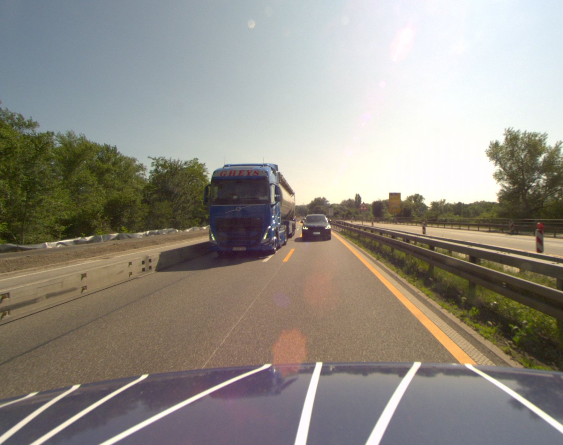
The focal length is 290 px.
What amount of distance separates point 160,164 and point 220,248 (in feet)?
107

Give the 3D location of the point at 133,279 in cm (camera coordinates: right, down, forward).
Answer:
(-377, 149, 824)

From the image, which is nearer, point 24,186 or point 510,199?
point 24,186

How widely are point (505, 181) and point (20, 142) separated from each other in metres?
46.3

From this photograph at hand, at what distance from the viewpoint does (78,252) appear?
48.9ft

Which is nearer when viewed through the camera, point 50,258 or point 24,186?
point 50,258

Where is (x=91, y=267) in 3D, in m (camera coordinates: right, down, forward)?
(-6.92, 1.66, 11.90)

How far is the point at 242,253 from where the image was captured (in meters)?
11.2

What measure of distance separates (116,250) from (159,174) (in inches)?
1018

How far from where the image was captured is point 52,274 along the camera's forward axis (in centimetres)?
1079

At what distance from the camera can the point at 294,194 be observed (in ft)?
86.4

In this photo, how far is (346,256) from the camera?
38.4 feet

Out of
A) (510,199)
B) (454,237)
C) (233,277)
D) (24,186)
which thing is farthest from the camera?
(510,199)

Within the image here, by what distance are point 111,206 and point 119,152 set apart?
205 ft

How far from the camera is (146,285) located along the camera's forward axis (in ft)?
26.8

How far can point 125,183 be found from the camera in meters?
86.4

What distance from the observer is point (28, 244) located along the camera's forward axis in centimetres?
1952

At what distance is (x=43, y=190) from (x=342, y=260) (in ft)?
58.9

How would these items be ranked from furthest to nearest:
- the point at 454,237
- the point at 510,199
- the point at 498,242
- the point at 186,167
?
the point at 186,167 → the point at 510,199 → the point at 454,237 → the point at 498,242

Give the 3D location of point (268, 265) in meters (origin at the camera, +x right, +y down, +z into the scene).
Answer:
(-0.36, 1.48, 10.34)

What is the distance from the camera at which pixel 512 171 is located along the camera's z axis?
107ft

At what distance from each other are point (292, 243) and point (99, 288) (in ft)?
39.2
